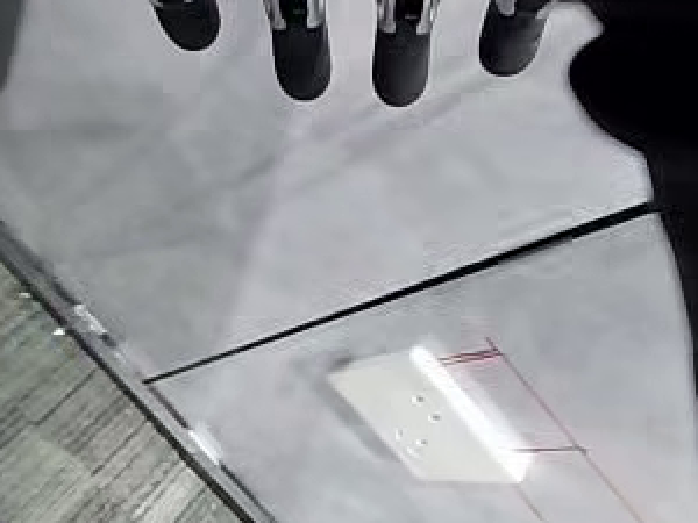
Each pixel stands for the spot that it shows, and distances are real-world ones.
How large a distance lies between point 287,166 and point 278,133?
0.082 ft

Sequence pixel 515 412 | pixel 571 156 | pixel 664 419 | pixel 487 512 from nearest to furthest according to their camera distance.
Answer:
pixel 571 156 < pixel 664 419 < pixel 515 412 < pixel 487 512

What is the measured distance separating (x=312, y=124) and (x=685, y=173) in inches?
14.65

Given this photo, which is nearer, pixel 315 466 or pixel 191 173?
pixel 191 173

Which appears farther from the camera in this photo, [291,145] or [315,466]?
[315,466]

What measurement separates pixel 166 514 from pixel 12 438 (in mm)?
155

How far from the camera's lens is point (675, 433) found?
405 mm

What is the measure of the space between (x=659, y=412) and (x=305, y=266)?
251 mm

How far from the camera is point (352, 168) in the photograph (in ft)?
1.424

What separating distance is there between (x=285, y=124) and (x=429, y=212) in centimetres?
10.4

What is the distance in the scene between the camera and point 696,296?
0.077m

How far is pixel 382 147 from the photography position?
16.03 inches

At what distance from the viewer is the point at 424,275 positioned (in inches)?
18.23

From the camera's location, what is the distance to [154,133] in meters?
0.519

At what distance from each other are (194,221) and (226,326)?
0.127 m

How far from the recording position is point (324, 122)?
1.373ft

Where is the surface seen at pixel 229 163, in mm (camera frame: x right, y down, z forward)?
(-82, -67, 495)

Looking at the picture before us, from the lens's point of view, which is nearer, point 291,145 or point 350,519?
point 291,145

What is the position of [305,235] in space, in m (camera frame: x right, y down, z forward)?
(-0.030, -0.018, 0.503)

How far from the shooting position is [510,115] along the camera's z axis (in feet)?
1.117

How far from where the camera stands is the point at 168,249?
636mm

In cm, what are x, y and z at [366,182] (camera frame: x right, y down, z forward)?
(1.1, -4.8, 43.6)

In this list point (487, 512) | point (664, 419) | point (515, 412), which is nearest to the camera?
point (664, 419)
